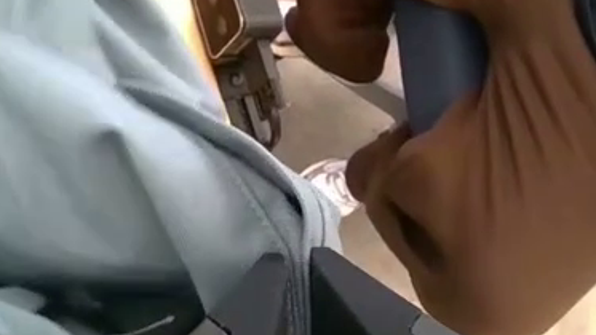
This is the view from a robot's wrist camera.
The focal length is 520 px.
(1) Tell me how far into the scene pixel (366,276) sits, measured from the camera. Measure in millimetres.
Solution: 90 mm.
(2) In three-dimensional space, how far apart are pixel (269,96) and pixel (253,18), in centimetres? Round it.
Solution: 4 cm.
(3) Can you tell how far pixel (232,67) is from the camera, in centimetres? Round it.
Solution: 30 cm.
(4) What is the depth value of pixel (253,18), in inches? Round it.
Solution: 11 in.
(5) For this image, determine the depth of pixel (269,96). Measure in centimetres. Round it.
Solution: 30 cm.
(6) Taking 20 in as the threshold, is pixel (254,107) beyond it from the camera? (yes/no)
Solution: No.
